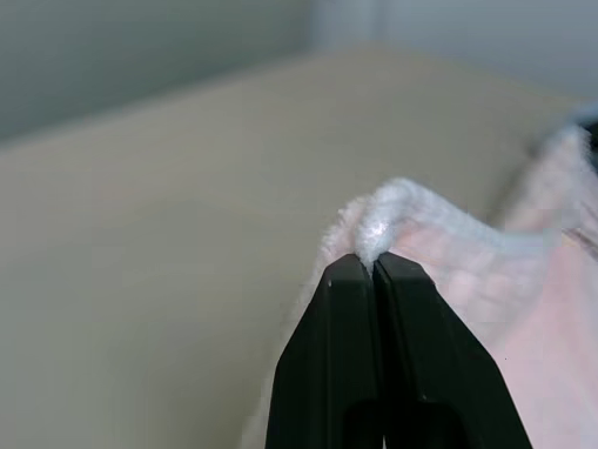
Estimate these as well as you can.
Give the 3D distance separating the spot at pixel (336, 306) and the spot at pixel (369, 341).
0.3 inches
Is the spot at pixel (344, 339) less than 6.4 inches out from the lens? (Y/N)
Y
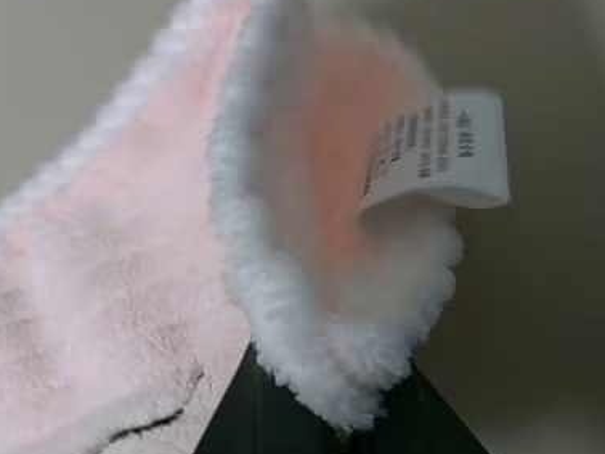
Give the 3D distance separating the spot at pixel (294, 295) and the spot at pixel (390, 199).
1.0 inches
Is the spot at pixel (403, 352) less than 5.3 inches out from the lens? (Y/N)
Y
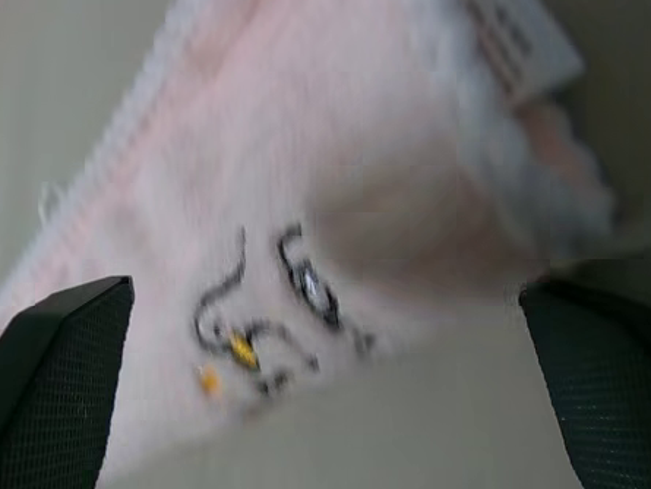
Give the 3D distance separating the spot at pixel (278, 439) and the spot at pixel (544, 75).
4.2 inches
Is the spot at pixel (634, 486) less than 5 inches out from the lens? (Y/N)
Y
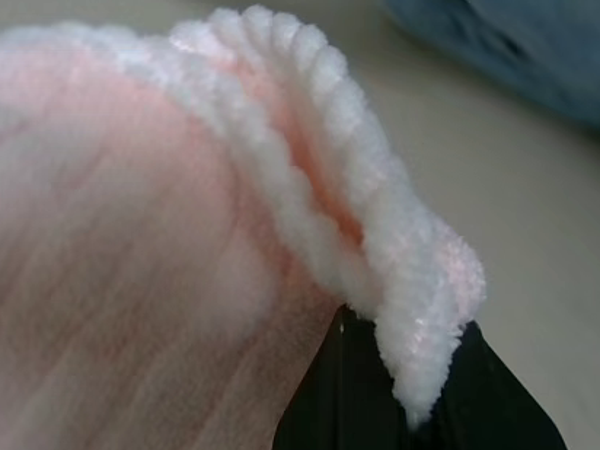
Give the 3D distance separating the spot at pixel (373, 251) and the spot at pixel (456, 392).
0.8 inches
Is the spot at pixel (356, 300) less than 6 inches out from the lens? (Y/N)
Y
